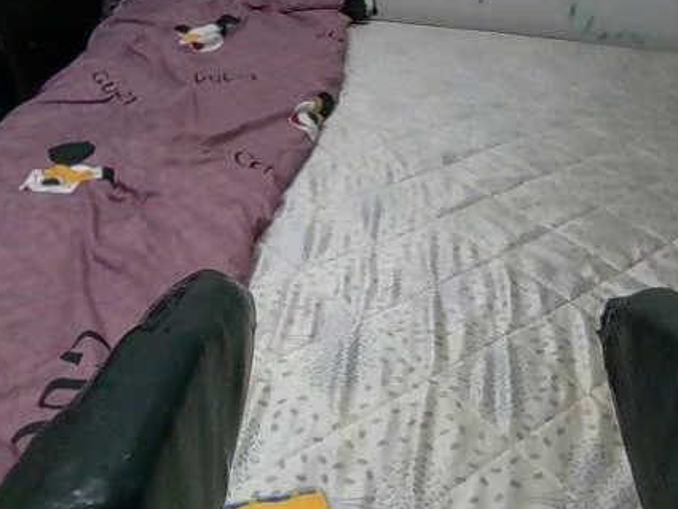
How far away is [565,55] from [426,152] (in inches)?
21.46

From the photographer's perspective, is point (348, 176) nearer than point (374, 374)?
No

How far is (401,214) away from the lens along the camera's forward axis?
78.6 cm

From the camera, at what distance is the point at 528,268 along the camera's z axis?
27.76 inches

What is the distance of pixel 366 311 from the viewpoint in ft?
2.10

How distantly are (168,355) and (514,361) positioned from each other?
0.56 meters

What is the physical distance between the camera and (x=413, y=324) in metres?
0.63

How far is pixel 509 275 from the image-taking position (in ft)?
2.28

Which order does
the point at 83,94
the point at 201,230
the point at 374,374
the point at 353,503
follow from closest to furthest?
1. the point at 353,503
2. the point at 374,374
3. the point at 201,230
4. the point at 83,94

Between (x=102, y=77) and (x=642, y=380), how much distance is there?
104.5 centimetres

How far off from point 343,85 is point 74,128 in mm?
426

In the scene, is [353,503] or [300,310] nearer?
[353,503]

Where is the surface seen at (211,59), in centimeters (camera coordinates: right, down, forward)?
(-20.2, -31.0, 106.7)

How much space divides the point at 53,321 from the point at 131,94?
485 mm

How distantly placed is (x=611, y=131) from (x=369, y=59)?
448 millimetres

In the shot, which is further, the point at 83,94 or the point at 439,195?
the point at 83,94

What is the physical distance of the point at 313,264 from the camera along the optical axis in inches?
27.65

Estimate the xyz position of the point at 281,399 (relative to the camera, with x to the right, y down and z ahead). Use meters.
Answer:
(-0.048, 0.123, 0.551)

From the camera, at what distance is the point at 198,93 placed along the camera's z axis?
0.97 meters

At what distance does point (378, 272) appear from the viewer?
695 millimetres

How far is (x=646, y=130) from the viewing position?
1.01 meters

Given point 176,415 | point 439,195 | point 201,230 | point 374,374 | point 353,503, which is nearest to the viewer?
point 176,415

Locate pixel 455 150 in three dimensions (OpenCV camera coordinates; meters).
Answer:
(0.166, -0.146, 0.922)
